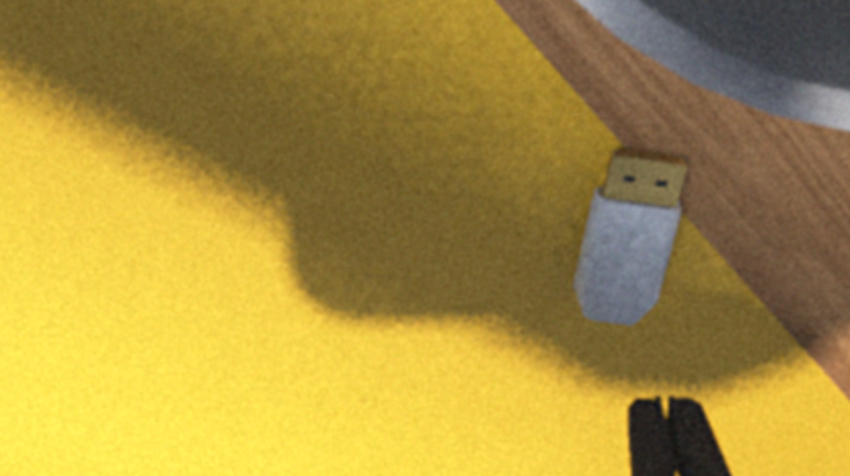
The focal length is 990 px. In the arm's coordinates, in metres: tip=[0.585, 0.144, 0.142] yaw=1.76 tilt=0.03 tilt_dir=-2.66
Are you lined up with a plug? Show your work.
Plug: pixel (629, 234)
Where the gripper would land: (630, 259)
Error right in the image: about 0.000 m
Error up in the image: about 0.005 m
Image right, in the arm's axes = (cos(yaw), sin(yaw)) = (cos(1.76), sin(1.76)) = (-0.188, 0.982)
Image up, in the arm's axes = (-sin(yaw), cos(yaw)) = (-0.982, -0.188)
Move = error right * image right + error up * image up = 0.000 * (-0.188, 0.982) + 0.005 * (-0.982, -0.188) = (-0.005, -0.001) m
Goal = tip + move = (0.585, 0.144) + (-0.005, -0.001) = (0.580, 0.143) m
Length of the move = sqrt((-0.005)^2 + (-0.001)^2) = 0.005 m
Lined up (within 0.02 m)? 0.005 < 0.02, so yes
